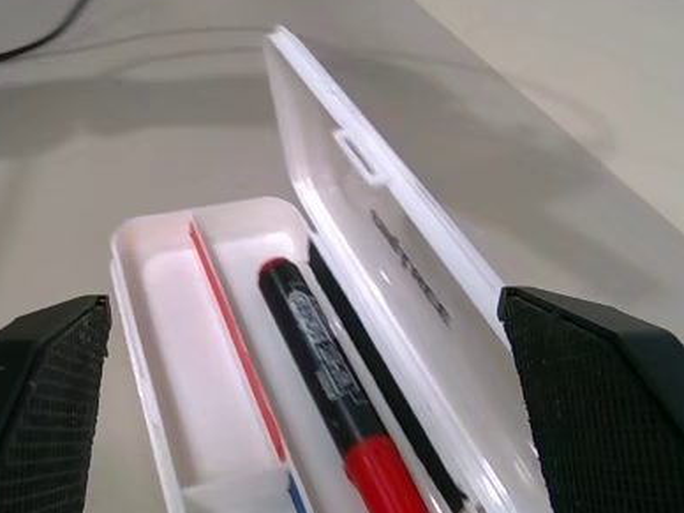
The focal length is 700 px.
The spot at pixel x=101, y=274 — depth (meters)?
0.30

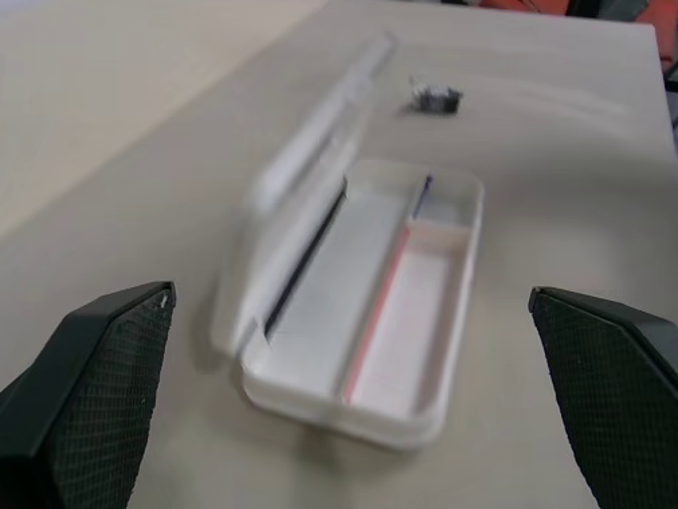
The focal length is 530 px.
The spot at pixel x=513, y=251 — depth (meters)?
0.29

